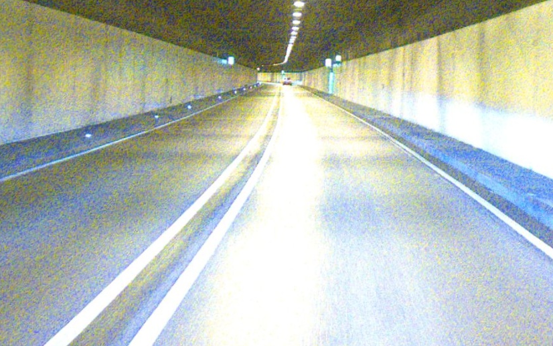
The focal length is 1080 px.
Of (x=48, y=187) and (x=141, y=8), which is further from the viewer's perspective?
(x=141, y=8)

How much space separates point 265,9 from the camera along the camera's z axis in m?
56.7

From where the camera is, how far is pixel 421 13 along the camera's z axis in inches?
1385

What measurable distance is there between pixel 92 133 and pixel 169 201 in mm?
12998

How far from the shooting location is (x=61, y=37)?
2564 cm

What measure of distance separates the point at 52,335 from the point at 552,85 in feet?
37.3

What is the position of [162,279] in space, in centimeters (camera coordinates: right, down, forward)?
(-87, 77, 850)

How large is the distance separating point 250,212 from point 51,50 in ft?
43.7

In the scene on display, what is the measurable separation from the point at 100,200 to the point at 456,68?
15.4m

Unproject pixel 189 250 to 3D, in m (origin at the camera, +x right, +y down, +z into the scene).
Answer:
(-0.77, 0.65, 9.82)

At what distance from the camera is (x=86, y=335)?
22.0 feet

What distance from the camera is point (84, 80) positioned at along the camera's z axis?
28380 millimetres

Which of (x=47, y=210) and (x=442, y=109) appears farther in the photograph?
(x=442, y=109)

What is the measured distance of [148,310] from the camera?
733cm

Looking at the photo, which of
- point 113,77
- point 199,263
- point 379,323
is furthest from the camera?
point 113,77

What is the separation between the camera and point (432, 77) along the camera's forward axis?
3201 cm

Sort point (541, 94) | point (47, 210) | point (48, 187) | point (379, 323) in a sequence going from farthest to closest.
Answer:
point (541, 94) → point (48, 187) → point (47, 210) → point (379, 323)

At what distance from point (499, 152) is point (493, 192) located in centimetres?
596

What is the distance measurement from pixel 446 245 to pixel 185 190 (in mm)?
5602

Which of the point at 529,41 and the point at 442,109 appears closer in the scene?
the point at 529,41

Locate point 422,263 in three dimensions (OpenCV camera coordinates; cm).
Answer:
(124, 73, 914)

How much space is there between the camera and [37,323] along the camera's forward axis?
7033mm

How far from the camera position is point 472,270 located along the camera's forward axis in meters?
8.78
